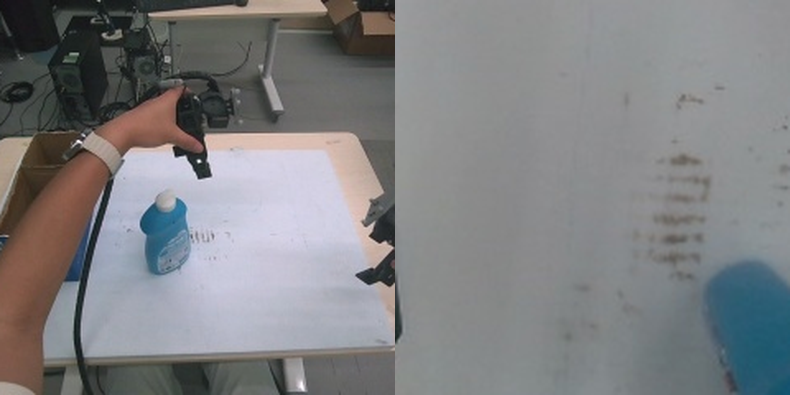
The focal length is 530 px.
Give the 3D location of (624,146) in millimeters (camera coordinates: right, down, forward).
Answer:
(18, -29, 305)

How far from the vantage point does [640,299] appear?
0.310 m

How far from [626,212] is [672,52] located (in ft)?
0.306

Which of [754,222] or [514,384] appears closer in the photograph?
[754,222]

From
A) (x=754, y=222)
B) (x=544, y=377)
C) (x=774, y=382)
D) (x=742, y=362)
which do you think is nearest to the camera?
(x=774, y=382)

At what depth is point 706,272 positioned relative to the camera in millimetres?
304

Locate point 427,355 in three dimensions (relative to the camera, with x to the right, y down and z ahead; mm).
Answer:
(-106, 101, 328)

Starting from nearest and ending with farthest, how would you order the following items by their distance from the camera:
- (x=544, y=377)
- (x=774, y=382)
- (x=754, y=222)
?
(x=774, y=382) → (x=754, y=222) → (x=544, y=377)

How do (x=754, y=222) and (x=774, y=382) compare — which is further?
(x=754, y=222)

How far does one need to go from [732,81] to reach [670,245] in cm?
9.8

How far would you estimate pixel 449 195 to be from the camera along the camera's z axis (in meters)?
0.319

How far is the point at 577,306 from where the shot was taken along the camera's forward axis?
0.314m

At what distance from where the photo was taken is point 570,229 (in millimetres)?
312

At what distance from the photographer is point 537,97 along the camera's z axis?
308mm

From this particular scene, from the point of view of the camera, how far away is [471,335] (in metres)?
0.324

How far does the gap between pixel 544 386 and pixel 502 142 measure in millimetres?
152

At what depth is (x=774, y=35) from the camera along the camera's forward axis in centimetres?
29.1

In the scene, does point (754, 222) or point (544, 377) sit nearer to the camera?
point (754, 222)

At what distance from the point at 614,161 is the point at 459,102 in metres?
0.100

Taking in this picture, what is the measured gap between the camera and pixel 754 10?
0.956 ft

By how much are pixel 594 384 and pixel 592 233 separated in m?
0.092

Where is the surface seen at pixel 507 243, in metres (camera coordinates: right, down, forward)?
(-0.052, 0.028, 0.317)

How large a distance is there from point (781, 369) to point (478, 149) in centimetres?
21.2
